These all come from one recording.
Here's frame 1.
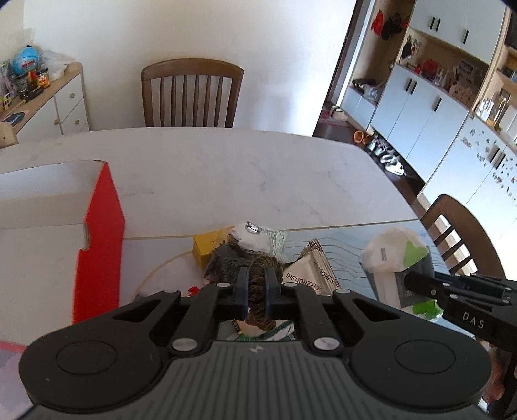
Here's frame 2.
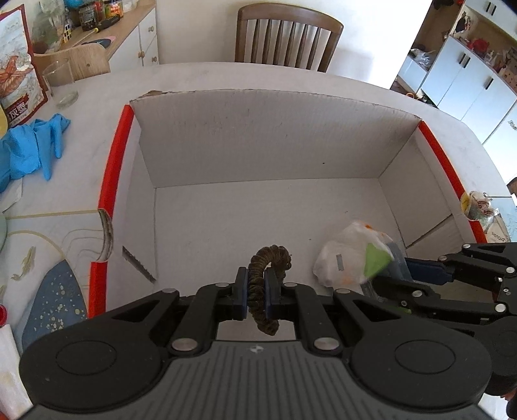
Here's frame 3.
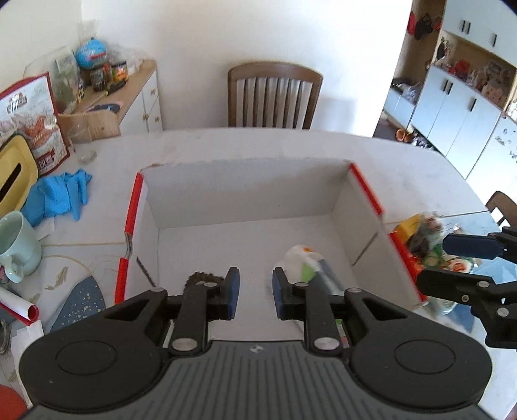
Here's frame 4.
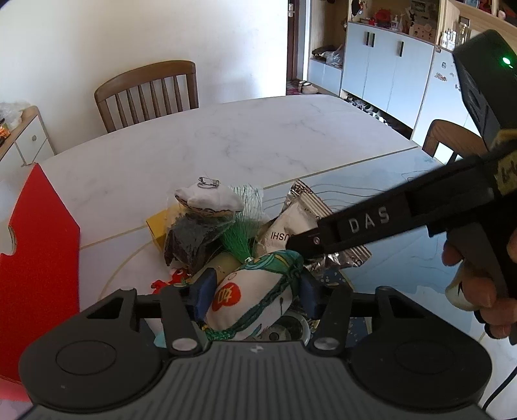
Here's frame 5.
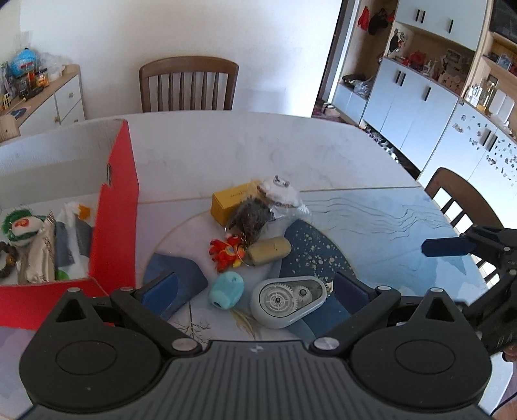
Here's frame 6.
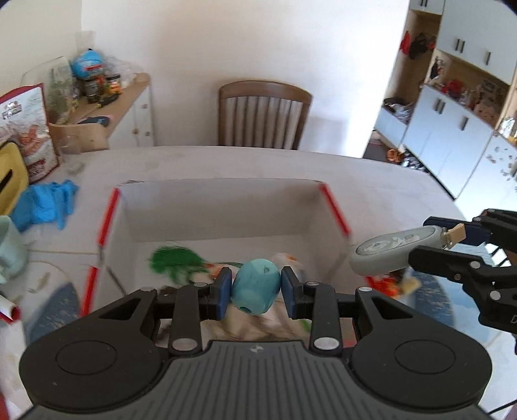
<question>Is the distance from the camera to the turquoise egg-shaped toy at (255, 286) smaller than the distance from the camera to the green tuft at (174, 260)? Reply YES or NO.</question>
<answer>YES.</answer>
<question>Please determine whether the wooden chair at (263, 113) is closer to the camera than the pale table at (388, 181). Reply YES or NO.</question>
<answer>NO.</answer>
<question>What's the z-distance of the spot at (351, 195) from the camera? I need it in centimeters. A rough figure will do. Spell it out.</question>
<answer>Fifty-one centimetres.</answer>
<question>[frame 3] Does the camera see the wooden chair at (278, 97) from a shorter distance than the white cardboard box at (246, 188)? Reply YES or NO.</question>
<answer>NO.</answer>
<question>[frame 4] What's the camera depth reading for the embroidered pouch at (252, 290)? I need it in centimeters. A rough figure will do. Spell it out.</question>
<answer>Thirteen centimetres.</answer>
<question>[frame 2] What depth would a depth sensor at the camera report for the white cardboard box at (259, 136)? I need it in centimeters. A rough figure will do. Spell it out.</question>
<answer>Twenty-one centimetres.</answer>
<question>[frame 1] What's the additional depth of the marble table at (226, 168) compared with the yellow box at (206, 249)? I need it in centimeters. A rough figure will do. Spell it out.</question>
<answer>Sixteen centimetres.</answer>
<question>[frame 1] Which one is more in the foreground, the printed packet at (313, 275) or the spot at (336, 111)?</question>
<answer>The printed packet at (313, 275).</answer>
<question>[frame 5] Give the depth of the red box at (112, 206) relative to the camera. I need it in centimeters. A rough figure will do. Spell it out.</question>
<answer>Eighteen centimetres.</answer>
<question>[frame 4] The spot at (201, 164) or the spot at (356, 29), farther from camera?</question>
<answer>The spot at (356, 29).</answer>
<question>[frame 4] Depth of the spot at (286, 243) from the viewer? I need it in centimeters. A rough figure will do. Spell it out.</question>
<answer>Seventeen centimetres.</answer>
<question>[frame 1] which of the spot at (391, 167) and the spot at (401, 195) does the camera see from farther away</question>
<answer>The spot at (391, 167).</answer>
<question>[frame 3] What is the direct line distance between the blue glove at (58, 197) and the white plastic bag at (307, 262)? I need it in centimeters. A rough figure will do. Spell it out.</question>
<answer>Forty-two centimetres.</answer>
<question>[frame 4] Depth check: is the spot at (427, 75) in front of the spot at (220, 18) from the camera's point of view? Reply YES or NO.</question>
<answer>NO.</answer>
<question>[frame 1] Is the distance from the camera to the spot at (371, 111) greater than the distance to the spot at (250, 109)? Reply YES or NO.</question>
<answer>YES.</answer>
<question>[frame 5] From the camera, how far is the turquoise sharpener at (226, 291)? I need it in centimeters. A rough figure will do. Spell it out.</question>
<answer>Twenty-two centimetres.</answer>
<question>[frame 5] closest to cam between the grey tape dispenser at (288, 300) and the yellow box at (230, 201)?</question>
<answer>The grey tape dispenser.</answer>
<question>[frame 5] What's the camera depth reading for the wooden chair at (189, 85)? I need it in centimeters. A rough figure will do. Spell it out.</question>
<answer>One hundred one centimetres.</answer>
